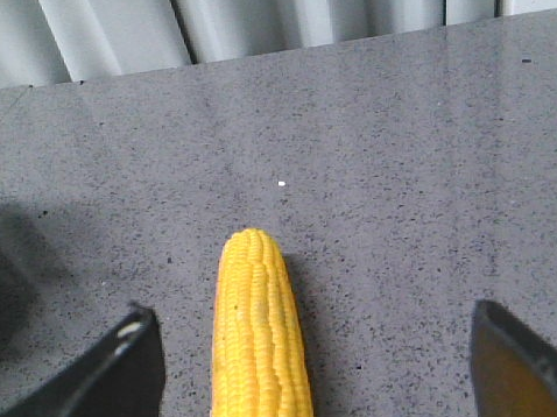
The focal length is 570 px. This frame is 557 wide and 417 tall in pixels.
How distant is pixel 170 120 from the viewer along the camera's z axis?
587 mm

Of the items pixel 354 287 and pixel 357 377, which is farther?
pixel 354 287

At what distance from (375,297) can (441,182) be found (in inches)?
4.75

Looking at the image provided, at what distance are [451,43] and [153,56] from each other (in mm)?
343

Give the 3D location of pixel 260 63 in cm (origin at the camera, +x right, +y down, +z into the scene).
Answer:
(-2.1, -16.6, 64.9)

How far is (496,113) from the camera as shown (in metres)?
0.48

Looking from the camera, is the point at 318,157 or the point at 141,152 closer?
the point at 318,157

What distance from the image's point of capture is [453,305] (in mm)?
342

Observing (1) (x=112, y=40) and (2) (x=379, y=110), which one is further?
(1) (x=112, y=40)

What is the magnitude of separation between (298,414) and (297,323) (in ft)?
0.20

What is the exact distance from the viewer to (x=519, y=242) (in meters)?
0.37

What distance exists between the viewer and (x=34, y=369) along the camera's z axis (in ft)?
1.23

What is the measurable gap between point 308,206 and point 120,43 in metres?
0.36

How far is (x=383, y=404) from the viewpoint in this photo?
11.97 inches

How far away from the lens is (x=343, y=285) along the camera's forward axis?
1.220ft

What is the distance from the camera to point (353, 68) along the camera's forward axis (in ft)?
1.96

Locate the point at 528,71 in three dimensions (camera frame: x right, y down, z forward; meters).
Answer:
(0.234, -0.128, 0.520)

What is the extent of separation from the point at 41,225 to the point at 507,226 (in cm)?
37.1

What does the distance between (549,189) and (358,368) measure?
19.6 centimetres

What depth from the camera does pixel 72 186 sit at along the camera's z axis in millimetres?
531

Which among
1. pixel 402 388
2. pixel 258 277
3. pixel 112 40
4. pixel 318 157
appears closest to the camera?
pixel 402 388

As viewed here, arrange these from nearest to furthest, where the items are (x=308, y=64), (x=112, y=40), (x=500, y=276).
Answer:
(x=500, y=276), (x=308, y=64), (x=112, y=40)

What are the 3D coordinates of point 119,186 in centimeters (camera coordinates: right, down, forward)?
(-14.0, -1.9, 51.6)
